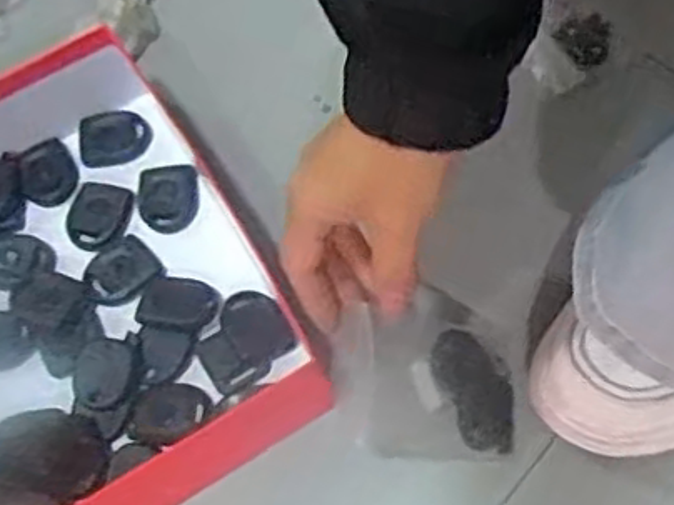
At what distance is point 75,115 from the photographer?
55.4 cm

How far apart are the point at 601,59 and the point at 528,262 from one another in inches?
5.23

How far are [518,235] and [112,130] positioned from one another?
0.776 feet

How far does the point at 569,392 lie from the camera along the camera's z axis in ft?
1.326

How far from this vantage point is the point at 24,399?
49.4 centimetres

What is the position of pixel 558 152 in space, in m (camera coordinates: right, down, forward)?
(0.125, -0.056, 0.523)

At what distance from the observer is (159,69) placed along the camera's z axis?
56.2 centimetres

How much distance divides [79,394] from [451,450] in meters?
0.189

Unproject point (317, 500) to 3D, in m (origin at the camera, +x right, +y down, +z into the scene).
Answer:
(-0.008, 0.119, 0.450)

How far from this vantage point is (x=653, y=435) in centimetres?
40.7

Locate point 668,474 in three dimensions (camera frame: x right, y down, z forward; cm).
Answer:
(16.0, 10.7, 43.6)

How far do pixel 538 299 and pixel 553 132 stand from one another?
0.104m

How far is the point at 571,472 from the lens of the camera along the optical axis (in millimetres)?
442

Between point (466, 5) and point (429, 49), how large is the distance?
0.066ft

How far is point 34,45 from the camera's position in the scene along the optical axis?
59.0 cm

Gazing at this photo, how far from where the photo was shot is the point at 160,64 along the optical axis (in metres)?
0.571

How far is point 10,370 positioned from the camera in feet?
1.649

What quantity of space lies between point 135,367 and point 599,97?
293 millimetres
